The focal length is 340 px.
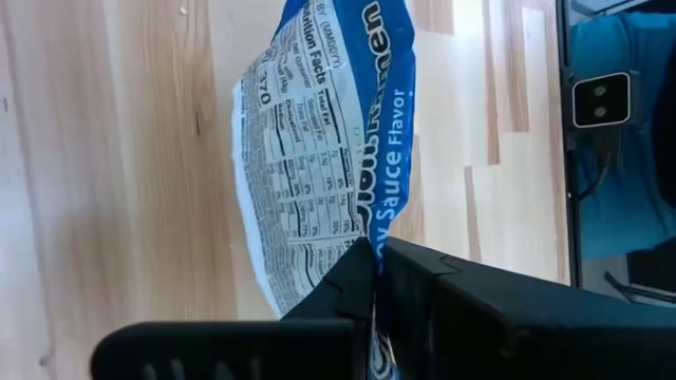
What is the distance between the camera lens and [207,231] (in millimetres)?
169

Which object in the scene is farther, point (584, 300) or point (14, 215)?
point (14, 215)

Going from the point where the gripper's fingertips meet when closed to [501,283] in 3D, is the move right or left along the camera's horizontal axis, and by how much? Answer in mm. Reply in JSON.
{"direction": "right", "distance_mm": 17}

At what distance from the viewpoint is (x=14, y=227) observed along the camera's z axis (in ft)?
0.435

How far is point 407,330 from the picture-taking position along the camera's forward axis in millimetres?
73

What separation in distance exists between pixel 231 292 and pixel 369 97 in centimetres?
12.4

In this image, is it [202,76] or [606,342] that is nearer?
[606,342]

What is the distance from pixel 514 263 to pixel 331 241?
237mm

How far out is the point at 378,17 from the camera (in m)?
0.101

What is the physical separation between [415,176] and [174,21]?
0.168 metres

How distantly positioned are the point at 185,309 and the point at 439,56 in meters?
0.235

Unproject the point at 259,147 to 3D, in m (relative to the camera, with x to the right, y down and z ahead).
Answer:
(-0.035, -0.020, 0.147)

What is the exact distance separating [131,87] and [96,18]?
3.1cm

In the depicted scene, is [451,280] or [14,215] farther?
[14,215]

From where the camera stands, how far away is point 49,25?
0.456ft

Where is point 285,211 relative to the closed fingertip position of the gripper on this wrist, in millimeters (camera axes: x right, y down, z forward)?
(-32, -12, 27)

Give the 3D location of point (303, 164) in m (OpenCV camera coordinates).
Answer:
(-0.014, -0.011, 0.127)

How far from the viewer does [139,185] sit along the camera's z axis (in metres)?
0.155

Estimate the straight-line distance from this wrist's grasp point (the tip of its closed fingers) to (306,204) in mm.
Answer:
32

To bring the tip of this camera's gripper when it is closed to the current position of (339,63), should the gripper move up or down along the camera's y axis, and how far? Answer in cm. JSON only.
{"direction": "up", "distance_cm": 6.1}

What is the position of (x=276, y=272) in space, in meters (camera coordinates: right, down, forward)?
(-0.027, 0.033, 0.142)

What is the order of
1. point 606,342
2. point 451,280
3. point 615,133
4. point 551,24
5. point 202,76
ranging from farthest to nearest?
point 551,24, point 615,133, point 202,76, point 451,280, point 606,342

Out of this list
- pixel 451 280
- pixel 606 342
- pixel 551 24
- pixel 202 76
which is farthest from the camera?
pixel 551 24

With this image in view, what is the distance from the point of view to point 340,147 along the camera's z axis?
0.114m

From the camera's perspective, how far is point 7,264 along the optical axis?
0.132m

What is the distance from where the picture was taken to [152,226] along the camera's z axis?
157 millimetres

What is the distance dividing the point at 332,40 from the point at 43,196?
0.430 feet
